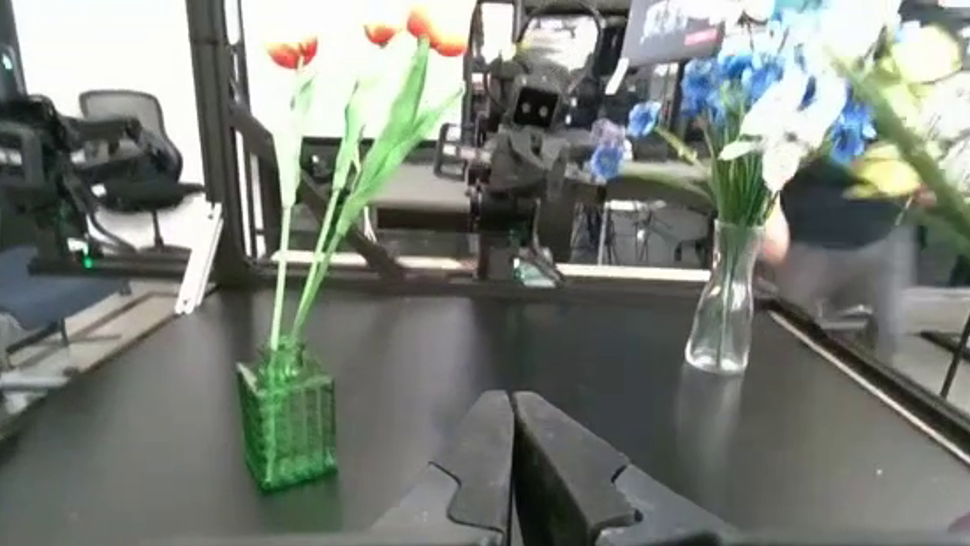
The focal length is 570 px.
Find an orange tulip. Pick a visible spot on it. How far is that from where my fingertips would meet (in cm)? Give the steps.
Where the fingertips would meet: at (521, 413), depth ≈ 10.9 cm
Orange tulip: at (293, 53), depth ≈ 38.5 cm
Ahead = object depth - fingertip depth = 38.5 - 10.9 = 27.6 cm
Right of the fingertips ≈ -12.8 cm
Down from the fingertips ≈ -19.7 cm
Straight-line distance = √(ahead² + right² + down²) = √(27.6² + (-12.8)² + (-19.7)²) = 36.2 cm
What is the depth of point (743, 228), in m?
0.53
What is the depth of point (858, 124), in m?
0.45
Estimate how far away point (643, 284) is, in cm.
79.8
